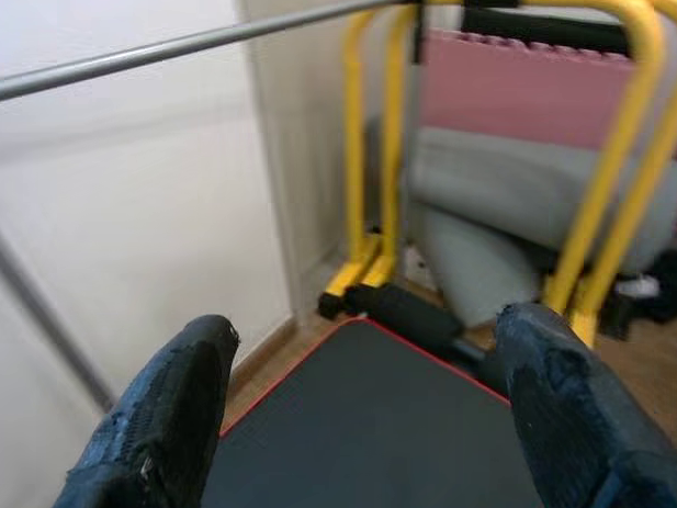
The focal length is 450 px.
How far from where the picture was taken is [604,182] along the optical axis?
837mm

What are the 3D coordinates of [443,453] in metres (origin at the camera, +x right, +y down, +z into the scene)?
(0.098, 0.186, 0.412)

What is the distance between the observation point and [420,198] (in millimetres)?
1024

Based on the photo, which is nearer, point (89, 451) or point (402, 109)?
point (89, 451)

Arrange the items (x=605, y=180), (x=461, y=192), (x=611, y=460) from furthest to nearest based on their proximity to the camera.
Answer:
(x=461, y=192) → (x=605, y=180) → (x=611, y=460)

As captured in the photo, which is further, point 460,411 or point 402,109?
point 402,109

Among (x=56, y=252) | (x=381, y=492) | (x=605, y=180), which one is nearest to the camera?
(x=381, y=492)

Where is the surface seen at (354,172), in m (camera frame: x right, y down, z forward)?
(0.039, -0.189, 1.046)

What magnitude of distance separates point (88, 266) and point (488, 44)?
3.345 ft

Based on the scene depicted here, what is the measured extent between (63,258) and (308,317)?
2.086 feet

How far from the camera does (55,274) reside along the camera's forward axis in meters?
0.617

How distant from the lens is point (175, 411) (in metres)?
0.072

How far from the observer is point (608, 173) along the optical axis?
82.7cm

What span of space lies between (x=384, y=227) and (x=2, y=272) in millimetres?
860

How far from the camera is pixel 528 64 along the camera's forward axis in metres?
1.073

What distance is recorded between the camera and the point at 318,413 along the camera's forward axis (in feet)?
1.490

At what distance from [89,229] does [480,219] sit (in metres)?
0.779

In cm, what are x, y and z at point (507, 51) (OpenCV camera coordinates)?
(41.3, -49.6, 108.3)

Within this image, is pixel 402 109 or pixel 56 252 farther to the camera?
pixel 402 109

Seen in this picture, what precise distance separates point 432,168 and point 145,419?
38.37 inches

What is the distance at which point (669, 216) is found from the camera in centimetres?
93.4

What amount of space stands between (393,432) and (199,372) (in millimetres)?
392

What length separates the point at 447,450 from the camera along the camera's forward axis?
1.361ft
